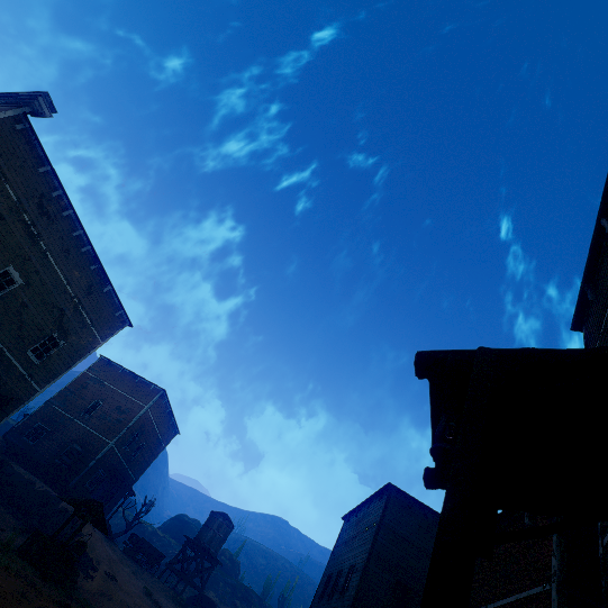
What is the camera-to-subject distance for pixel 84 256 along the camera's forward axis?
19.4 metres

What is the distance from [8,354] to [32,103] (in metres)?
11.4

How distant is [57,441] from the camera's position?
2884 centimetres

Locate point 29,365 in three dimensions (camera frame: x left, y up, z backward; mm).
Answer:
(13973, -3195, -17917)

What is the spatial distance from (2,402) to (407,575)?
841 inches

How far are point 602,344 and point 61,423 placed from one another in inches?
1434

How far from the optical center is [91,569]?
16902 millimetres

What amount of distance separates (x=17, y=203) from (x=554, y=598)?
22395 mm

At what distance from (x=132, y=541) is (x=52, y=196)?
27064mm

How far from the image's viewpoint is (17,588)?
668 centimetres

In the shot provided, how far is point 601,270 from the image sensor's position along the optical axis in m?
8.66

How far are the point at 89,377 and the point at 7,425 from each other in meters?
23.5

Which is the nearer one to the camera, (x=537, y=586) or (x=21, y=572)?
(x=537, y=586)

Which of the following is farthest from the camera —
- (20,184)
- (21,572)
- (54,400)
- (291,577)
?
(291,577)

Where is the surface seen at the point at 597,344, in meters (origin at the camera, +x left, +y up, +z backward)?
(-6.44, -0.92, -7.98)

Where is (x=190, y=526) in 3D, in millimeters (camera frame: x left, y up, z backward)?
(18587, -36515, -56577)

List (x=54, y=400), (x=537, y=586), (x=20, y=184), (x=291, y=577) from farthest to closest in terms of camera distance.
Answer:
(x=291, y=577) → (x=54, y=400) → (x=20, y=184) → (x=537, y=586)

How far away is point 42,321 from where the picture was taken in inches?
711

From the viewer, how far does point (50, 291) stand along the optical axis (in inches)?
714

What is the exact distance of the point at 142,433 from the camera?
32438 millimetres

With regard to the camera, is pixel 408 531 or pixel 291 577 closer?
pixel 408 531

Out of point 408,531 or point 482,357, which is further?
point 408,531

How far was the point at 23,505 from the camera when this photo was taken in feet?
63.7
